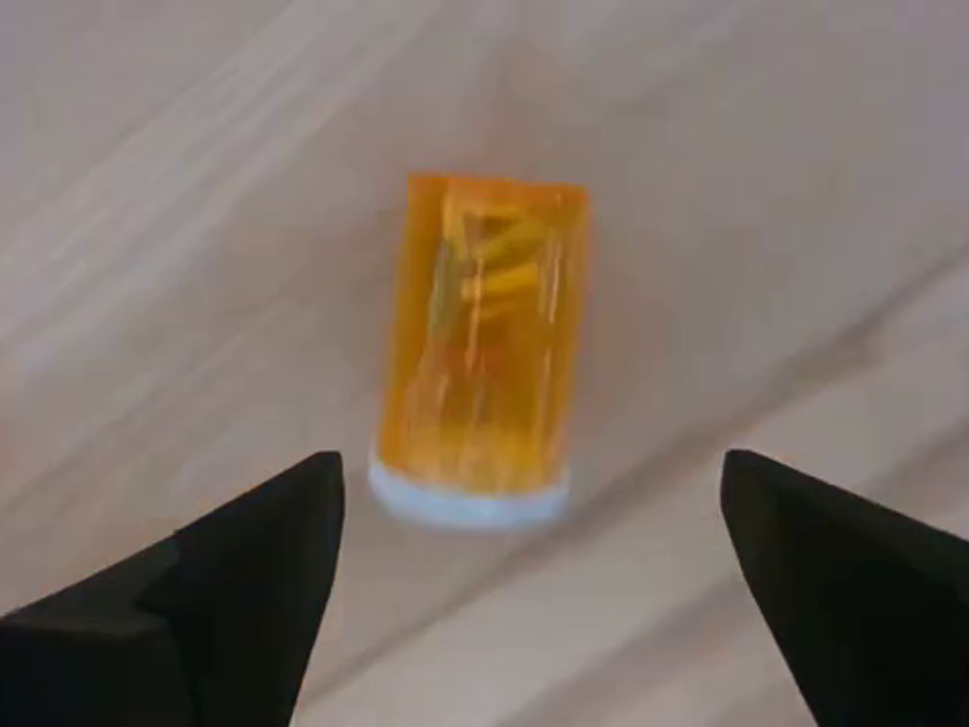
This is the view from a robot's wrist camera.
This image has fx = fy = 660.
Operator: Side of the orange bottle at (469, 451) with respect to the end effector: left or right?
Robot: left
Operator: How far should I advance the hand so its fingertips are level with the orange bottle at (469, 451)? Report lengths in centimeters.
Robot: 2.3
